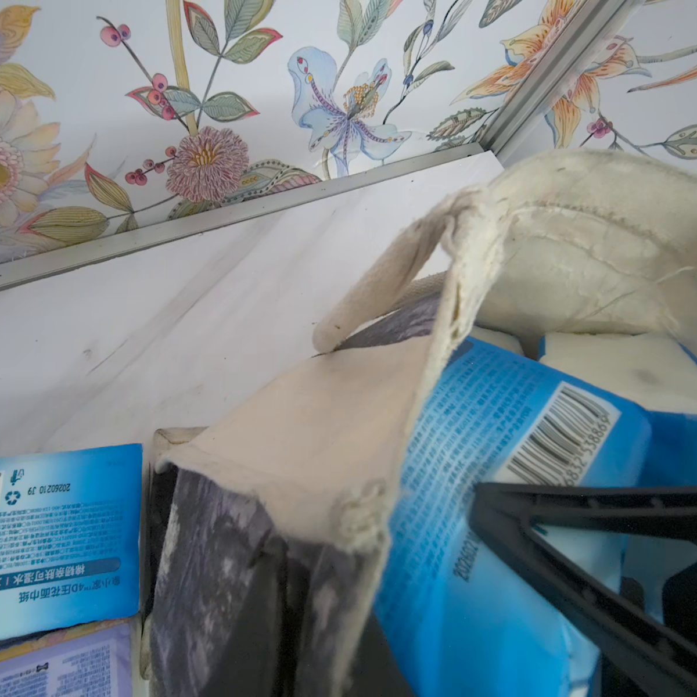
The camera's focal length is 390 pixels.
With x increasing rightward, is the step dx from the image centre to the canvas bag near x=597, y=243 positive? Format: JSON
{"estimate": "yes"}
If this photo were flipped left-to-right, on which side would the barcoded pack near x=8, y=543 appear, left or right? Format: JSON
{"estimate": "right"}
